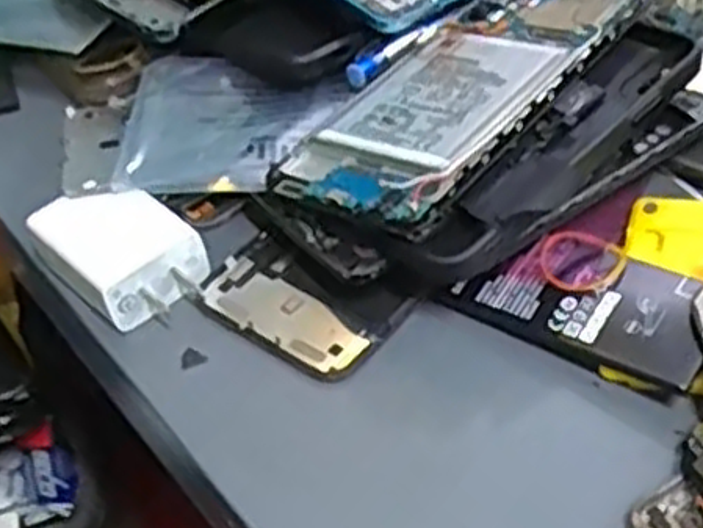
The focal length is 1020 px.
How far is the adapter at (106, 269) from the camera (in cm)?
36.8
